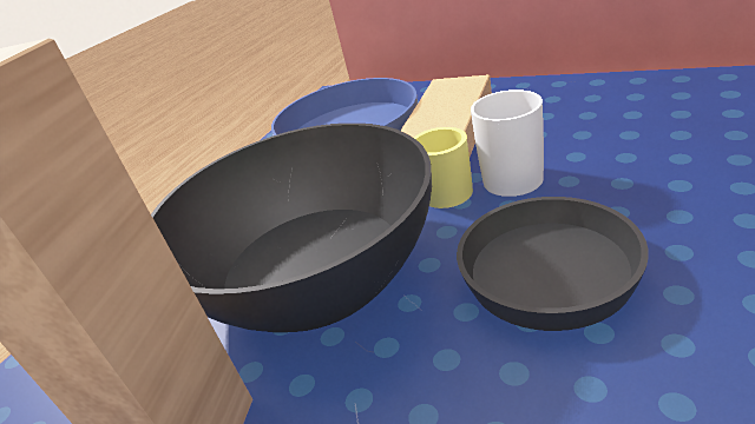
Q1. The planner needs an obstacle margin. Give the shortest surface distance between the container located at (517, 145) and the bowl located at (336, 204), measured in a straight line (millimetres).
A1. 43

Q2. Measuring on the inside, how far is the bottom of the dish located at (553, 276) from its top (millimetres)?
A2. 14

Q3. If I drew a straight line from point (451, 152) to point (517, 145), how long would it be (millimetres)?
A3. 38

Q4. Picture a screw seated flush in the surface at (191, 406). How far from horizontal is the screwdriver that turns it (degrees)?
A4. 0

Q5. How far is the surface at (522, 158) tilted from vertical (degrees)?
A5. 2

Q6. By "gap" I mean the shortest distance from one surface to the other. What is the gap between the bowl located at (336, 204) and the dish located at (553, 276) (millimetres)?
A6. 21

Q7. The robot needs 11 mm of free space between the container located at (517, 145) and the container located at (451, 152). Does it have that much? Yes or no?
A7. no

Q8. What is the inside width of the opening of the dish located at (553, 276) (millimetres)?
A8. 83

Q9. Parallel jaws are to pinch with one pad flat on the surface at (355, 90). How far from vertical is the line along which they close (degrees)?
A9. 86

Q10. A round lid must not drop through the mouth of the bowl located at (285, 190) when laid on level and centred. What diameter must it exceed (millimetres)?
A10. 150

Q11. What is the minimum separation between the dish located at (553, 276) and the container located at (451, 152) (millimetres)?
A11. 38

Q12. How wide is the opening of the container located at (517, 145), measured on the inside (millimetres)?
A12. 38

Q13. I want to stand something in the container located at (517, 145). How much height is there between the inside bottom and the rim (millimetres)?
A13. 50

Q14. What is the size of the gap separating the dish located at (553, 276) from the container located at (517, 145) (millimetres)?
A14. 28

